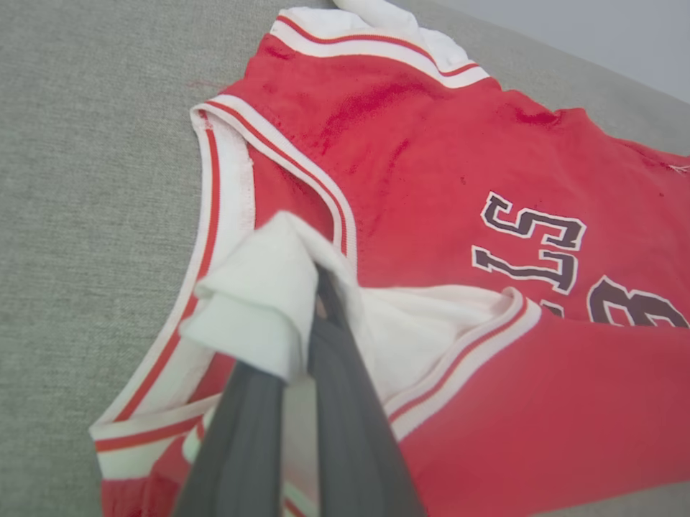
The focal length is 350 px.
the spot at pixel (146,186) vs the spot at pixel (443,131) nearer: the spot at pixel (146,186)
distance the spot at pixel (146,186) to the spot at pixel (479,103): 214 millimetres
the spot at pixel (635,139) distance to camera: 314 millimetres
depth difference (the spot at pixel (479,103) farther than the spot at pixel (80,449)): 130 millimetres
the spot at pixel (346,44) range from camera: 208 millimetres
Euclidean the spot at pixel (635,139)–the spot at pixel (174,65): 370 millimetres
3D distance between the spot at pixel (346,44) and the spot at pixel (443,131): 79 millimetres
